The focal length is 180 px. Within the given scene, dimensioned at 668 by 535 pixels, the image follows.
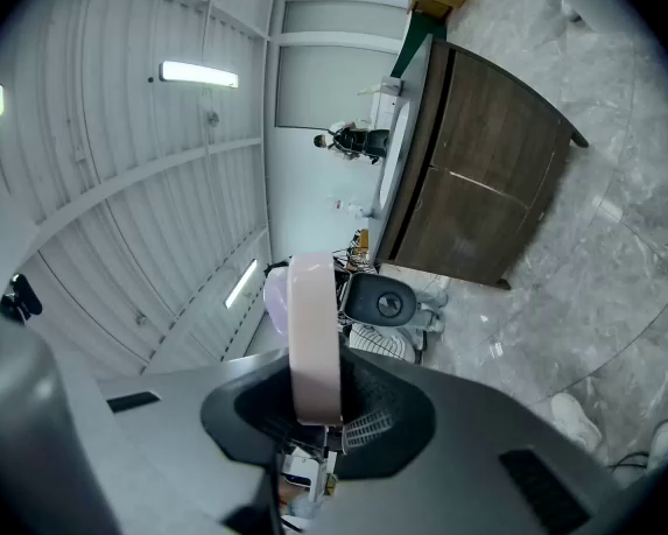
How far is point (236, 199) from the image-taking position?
2756 mm

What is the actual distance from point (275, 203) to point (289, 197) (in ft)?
1.238

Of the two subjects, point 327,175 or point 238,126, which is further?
point 327,175

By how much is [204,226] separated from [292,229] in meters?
2.034

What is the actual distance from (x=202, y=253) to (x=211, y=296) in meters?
0.696

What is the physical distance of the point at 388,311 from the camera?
1123 millimetres

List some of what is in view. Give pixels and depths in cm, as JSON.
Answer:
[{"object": "dish", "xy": [311, 338], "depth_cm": 8.1}]

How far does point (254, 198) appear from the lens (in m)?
3.357

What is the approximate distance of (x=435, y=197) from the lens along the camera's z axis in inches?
19.84

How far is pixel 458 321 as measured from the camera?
1.091 metres

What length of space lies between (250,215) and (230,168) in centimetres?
114.1

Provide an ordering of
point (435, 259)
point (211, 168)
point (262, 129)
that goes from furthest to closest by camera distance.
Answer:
point (262, 129)
point (211, 168)
point (435, 259)

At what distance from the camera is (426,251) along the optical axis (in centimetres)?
62.5

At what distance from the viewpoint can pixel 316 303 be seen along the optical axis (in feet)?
0.277

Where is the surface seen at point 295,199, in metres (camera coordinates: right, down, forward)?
(-0.815, -1.449, 3.532)

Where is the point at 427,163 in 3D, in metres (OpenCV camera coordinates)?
(0.285, -0.313, 0.451)

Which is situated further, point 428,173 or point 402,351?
point 402,351

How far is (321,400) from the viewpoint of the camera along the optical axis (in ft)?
0.250
